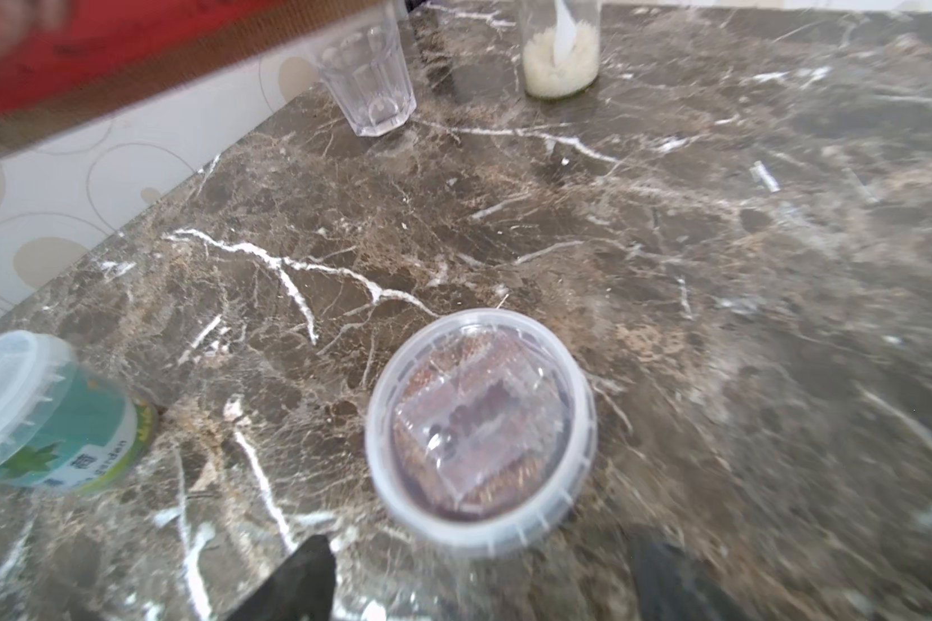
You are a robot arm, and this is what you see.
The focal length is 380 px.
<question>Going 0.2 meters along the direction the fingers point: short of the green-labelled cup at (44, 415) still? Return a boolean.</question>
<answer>False</answer>
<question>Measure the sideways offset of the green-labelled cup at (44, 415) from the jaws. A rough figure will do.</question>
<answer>Around 0.20 meters to the left.</answer>
